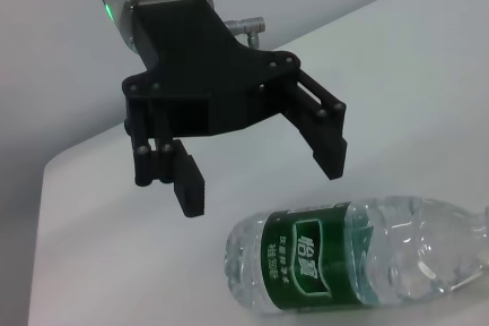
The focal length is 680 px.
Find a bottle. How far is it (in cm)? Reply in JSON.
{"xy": [398, 249], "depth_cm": 38.1}
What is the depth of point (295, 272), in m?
0.392
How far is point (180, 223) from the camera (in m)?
0.569
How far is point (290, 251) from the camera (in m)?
0.396
